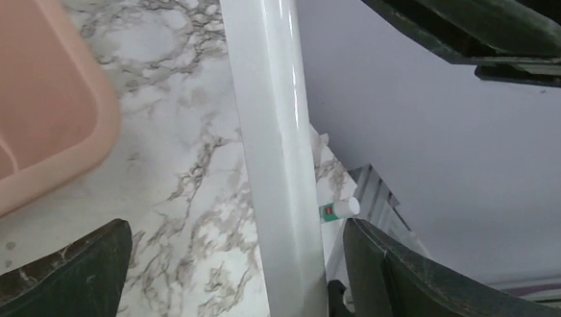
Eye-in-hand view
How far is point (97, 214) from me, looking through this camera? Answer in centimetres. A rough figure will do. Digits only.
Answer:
32
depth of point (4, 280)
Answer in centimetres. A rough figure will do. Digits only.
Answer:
8
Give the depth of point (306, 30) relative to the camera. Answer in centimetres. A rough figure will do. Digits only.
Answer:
54
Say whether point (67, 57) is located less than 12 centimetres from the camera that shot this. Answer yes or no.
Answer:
no
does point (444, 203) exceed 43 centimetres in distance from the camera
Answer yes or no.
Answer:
yes
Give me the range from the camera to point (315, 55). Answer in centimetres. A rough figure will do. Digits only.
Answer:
56
